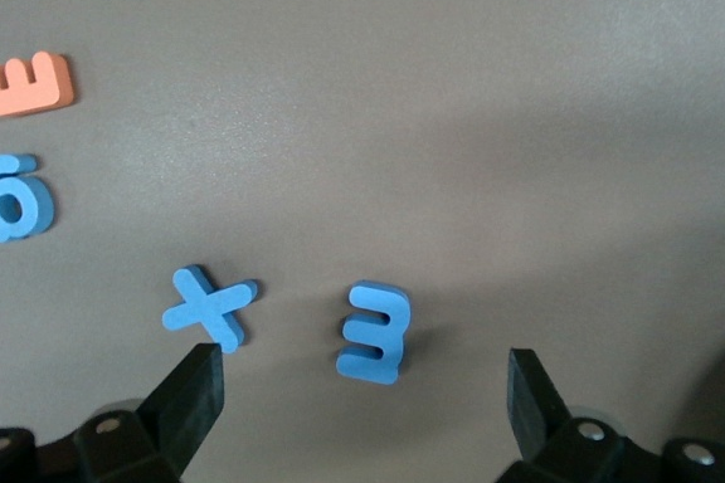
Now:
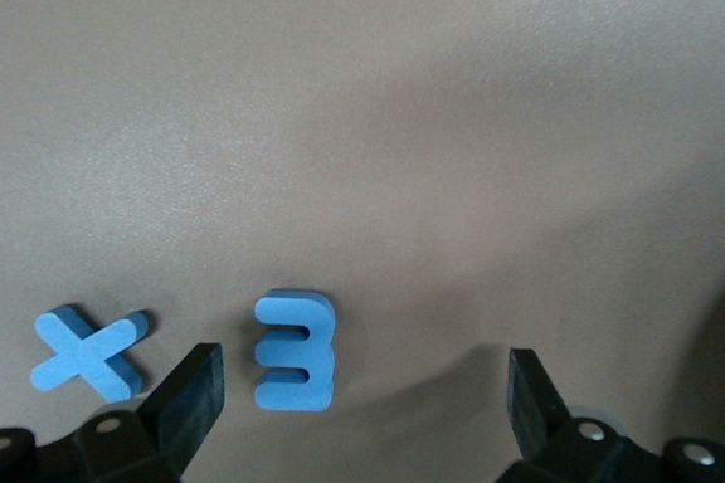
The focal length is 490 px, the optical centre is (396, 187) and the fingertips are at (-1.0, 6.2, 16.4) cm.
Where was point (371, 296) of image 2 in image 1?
[439, 296]
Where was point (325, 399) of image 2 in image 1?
[392, 375]
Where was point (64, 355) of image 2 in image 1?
[191, 304]
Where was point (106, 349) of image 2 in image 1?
[225, 305]
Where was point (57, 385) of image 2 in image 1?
[181, 327]
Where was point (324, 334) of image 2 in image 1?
[401, 323]
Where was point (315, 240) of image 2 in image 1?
[398, 243]
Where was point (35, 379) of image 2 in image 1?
[165, 319]
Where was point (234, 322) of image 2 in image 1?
[327, 301]
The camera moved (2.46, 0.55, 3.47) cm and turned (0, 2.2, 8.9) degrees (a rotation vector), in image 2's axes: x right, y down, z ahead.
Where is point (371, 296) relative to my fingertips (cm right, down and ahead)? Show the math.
Match in image 1: (439, 296)
Lens distortion: small
Without the rotation = (439, 296) rotated by (0, -2.2, -8.9) degrees = (436, 289)
Shift in x = 436 - 371 = 65 px
Pixels from centre = 436 - 396 = 40 px
Depth = (focal length * move right - pixels from centre * move ahead) / shift = (490 * 2.46 - 40 * 3.47) / 65 = (1205.4 - 138.8) / 65 = 1066.6 / 65 = 16.4 cm
Right of the camera = (x - centre x) * depth / focal length = (371 - 396) * 16.4 / 490 = -0.8 cm
Down from the camera = (y - centre y) * depth / focal length = (296 - 187) * 16.4 / 490 = 3.6 cm
From the fingertips = (right, down, depth) - fingertips = (-0.8, 3.6, 16.4) - (-1.0, 6.2, 16.4) = (0.2, -2.6, 0.0) cm
Is that point where the fingertips would close? no
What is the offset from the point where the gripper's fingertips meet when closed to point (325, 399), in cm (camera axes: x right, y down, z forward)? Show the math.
Match in image 1: (392, 375)
Lens distortion: small
Without the rotation = (392, 375) rotated by (0, -2.2, -8.9) degrees = (402, 375)
Shift in x = 402 - 325 = 77 px
Pixels from centre = 402 - 396 = 6 px
Depth = (focal length * move right - pixels from centre * move ahead) / shift = (490 * 2.46 - 6 * 3.47) / 77 = (1205.4 - 20.82) / 77 = 1184.58 / 77 = 15.4 cm
Right of the camera = (x - centre x) * depth / focal length = (325 - 396) * 15.4 / 490 = -2.2 cm
Down from the camera = (y - centre y) * depth / focal length = (399 - 187) * 15.4 / 490 = 6.7 cm
From the fingertips = (right, down, depth) - fingertips = (-2.2, 6.7, 15.4) - (-1.0, 6.2, 16.4) = (-1.2, 0.5, -1.0) cm
Is that point where the fingertips would close? yes
